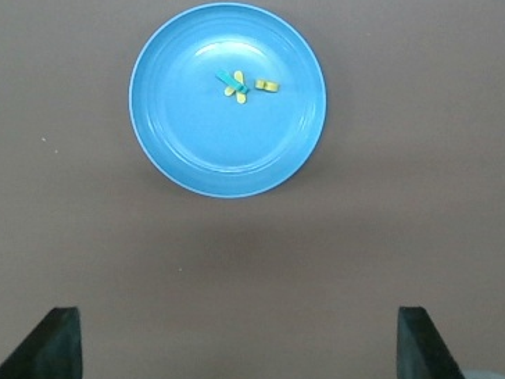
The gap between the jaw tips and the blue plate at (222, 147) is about 0.402 m.
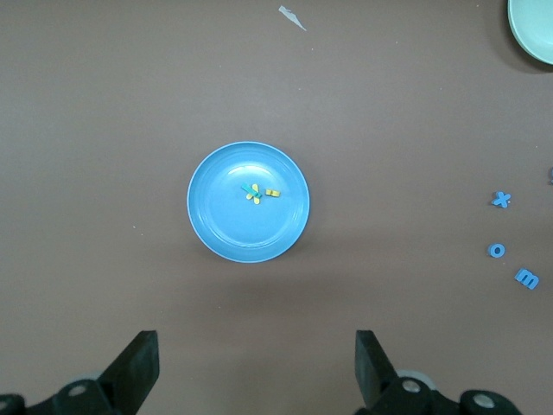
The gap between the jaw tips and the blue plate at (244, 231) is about 0.403 m.
